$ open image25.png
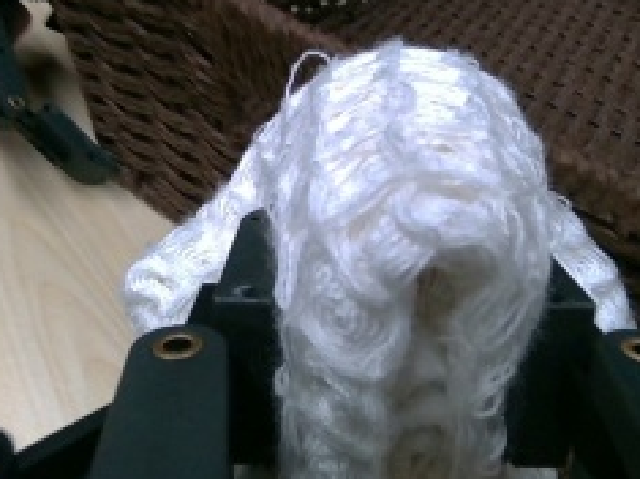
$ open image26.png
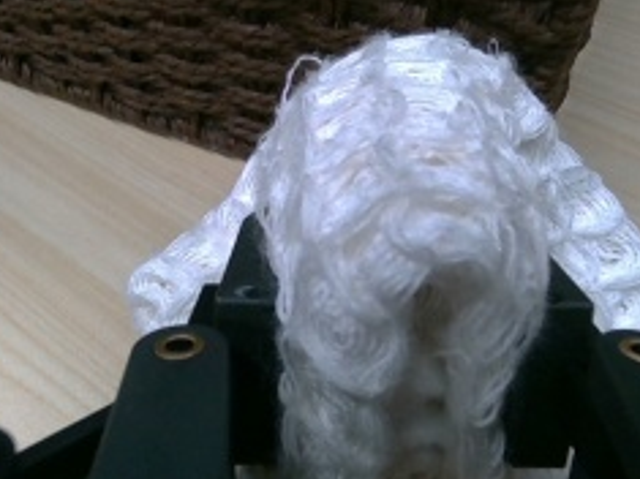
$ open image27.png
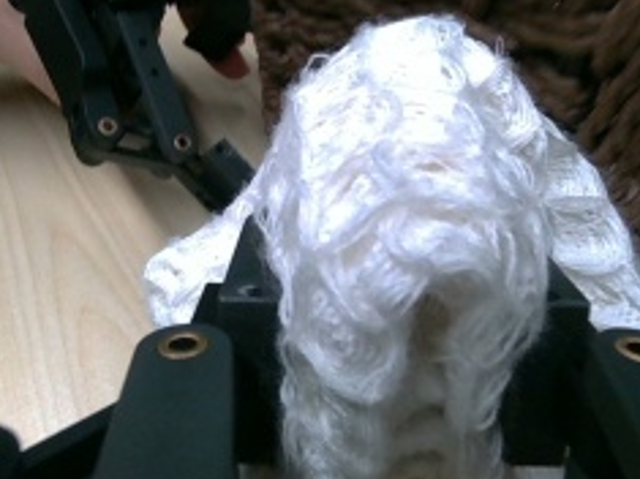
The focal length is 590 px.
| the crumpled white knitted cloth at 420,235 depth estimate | 6.6 cm. |
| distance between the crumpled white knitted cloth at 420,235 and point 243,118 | 20.4 cm. |
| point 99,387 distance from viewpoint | 17.6 cm. |
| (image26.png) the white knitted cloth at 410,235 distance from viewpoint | 6.7 cm. |
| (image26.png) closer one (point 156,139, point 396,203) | Point 396,203. |
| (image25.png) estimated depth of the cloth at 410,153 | 6.9 cm. |
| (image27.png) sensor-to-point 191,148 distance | 17.8 cm. |
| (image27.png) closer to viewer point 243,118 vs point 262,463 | Point 262,463. |
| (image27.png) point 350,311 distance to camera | 6.9 cm. |
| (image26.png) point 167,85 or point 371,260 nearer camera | Point 371,260. |
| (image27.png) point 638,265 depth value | 9.3 cm. |
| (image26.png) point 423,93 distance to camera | 8.2 cm. |
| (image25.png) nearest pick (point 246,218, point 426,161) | Point 426,161. |
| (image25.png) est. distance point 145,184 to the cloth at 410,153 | 20.6 cm. |
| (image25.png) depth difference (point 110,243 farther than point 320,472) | 17.7 cm. |
